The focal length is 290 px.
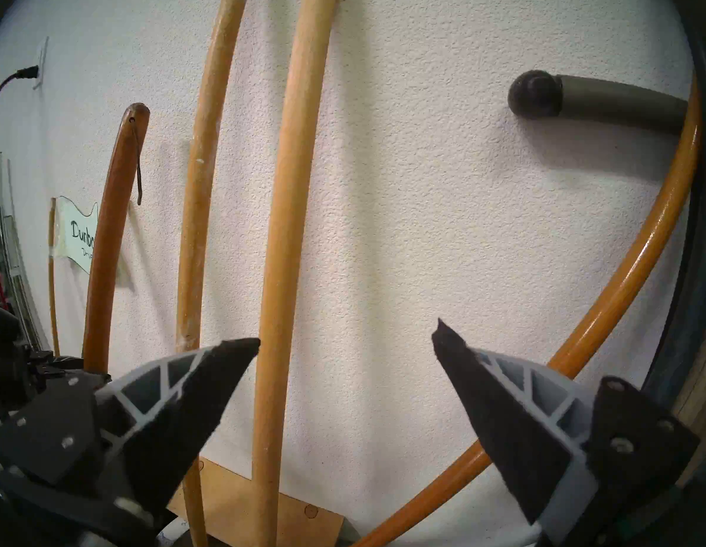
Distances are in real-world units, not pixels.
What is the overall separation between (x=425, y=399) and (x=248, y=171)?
1.153 feet

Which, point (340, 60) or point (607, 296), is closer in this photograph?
point (607, 296)

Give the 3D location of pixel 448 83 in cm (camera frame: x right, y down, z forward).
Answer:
(8.6, -17.0, 23.7)

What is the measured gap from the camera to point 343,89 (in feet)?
0.868

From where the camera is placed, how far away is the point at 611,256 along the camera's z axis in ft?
0.794

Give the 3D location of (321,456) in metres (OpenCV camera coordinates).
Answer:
(-0.052, 0.305, 0.454)

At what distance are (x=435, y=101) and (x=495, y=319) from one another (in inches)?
8.81

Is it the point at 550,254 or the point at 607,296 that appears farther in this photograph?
the point at 550,254

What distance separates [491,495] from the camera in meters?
0.384

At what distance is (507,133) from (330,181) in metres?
0.174

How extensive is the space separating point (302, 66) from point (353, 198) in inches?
5.08

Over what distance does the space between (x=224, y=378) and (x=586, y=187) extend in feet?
1.018

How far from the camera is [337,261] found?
12.89 inches

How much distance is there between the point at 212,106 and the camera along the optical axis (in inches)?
9.34

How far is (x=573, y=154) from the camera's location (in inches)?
8.91

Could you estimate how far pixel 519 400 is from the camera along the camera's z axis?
0.069 meters

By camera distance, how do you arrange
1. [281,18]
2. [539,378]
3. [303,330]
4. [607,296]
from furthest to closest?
[303,330] → [281,18] → [607,296] → [539,378]

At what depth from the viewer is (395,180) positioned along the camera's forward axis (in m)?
0.280

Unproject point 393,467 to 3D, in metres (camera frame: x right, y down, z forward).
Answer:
(0.062, 0.296, 0.415)

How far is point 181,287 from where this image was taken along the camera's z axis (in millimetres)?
267

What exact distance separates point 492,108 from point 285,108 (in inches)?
7.07

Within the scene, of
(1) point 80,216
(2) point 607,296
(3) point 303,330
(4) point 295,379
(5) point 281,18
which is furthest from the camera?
(1) point 80,216

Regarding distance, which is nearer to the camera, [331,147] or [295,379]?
[331,147]
